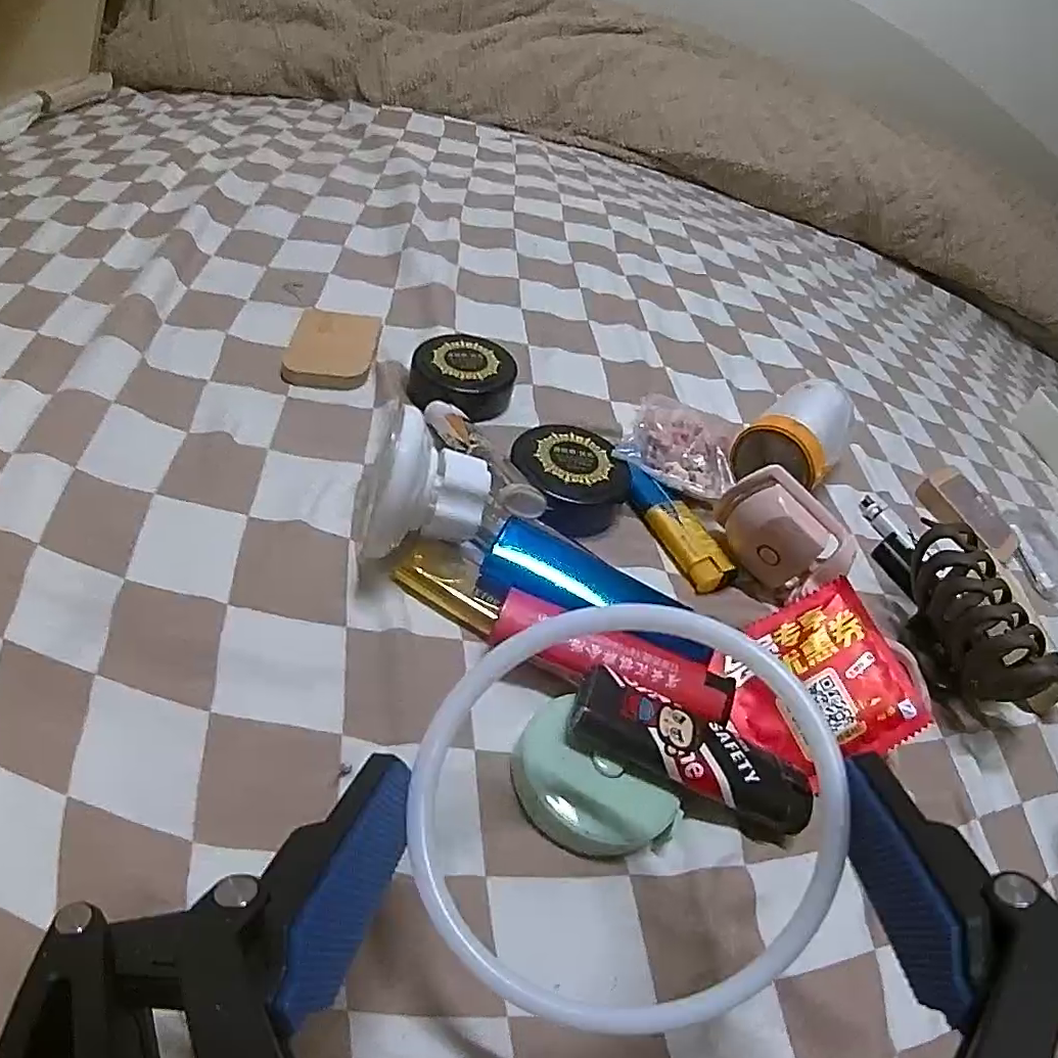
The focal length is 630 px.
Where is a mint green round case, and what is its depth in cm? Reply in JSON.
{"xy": [568, 795], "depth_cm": 16.1}
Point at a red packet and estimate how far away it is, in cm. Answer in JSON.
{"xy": [834, 677], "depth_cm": 20.8}
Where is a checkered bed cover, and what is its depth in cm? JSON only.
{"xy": [165, 466], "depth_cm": 18.6}
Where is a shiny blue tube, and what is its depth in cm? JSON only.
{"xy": [568, 568], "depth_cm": 20.0}
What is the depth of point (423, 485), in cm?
18.2
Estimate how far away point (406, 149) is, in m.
0.443
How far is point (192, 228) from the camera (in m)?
0.268
